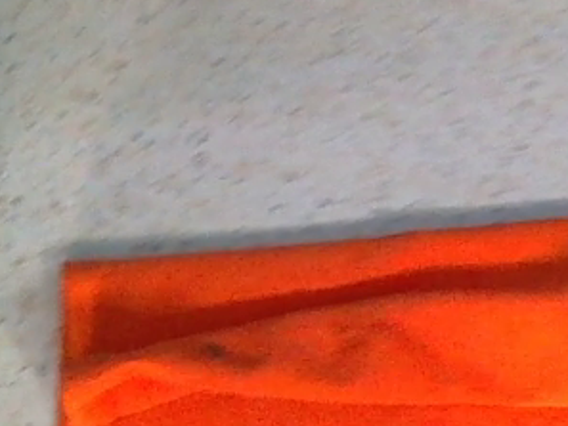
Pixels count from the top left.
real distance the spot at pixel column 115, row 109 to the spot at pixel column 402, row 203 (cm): 12.7
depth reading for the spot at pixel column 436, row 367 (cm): 28.0
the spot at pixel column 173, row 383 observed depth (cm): 25.1
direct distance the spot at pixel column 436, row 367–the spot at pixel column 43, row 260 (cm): 15.4
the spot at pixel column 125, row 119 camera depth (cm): 31.2
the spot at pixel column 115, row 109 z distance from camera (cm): 31.3
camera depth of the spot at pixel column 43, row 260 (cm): 28.7
